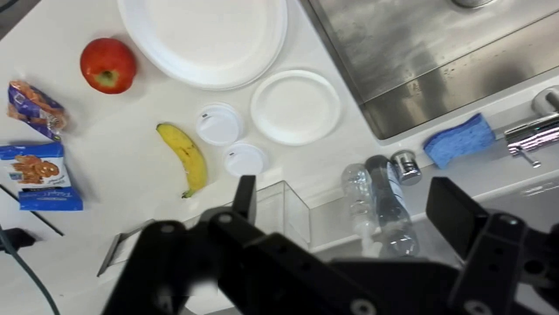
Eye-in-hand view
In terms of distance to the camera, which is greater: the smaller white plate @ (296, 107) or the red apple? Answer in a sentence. The smaller white plate is the more distant one.
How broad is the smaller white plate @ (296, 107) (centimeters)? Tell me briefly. Roughly 14.9 centimetres.
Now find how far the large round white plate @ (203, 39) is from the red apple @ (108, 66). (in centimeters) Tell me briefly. Around 13.3 centimetres.
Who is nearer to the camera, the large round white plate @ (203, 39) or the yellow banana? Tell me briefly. The large round white plate, I think.
